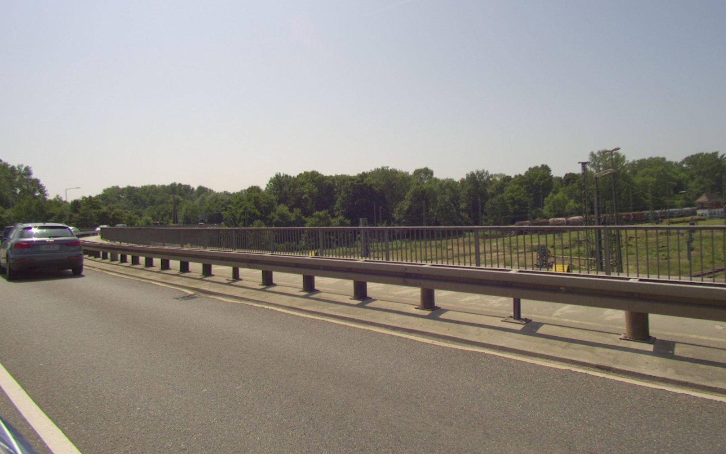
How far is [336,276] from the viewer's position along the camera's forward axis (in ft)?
24.1

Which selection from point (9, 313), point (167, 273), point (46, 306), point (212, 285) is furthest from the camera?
point (167, 273)

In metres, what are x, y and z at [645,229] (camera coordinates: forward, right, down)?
(6.90, 4.36, 0.03)

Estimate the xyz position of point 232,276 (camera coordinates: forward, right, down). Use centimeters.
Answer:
(1008, -293, 108)

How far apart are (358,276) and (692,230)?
16.3 ft

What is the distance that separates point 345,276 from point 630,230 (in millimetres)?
4562

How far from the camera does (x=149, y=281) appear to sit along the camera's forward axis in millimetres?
11871

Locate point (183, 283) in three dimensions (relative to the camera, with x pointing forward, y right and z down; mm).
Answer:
(10950, -4378, 1326)

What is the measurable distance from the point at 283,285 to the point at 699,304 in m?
7.39

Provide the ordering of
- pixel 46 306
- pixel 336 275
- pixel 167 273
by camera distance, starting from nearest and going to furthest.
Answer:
pixel 336 275, pixel 46 306, pixel 167 273

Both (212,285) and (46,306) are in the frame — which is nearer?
(46,306)

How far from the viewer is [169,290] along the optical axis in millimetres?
10320

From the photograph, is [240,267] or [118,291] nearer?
[240,267]

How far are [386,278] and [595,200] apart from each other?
13196mm

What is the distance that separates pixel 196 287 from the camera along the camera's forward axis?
10.2 metres

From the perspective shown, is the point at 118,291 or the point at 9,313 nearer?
the point at 9,313

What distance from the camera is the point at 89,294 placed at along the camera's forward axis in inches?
405

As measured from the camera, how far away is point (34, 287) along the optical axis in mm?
11885

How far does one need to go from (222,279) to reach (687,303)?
9564 mm

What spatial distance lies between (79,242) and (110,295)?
305 centimetres

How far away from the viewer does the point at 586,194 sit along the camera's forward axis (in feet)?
188

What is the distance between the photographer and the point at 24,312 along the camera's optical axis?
26.7ft

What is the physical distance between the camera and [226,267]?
9629mm
